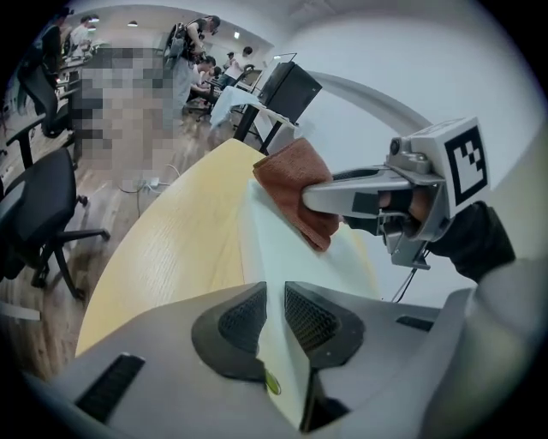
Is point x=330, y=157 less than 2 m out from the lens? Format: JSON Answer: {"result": true}
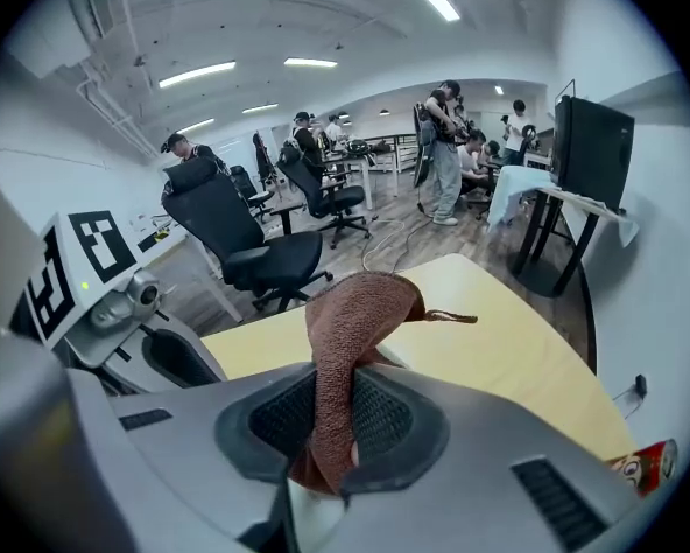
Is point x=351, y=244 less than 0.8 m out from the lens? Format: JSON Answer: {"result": false}
